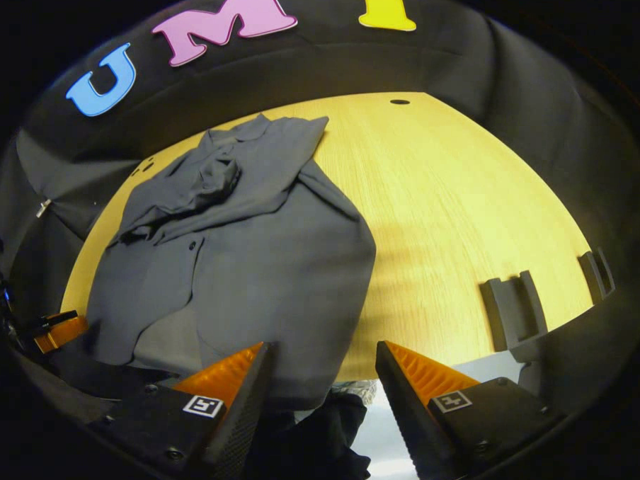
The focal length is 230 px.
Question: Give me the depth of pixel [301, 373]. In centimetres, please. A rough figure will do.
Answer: 15

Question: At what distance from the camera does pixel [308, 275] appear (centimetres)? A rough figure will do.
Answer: 21

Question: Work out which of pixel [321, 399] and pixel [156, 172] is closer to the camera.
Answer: pixel [321, 399]

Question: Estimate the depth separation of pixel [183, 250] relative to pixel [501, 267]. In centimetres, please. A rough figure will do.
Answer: 10

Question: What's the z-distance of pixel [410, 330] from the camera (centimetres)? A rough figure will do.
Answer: 16

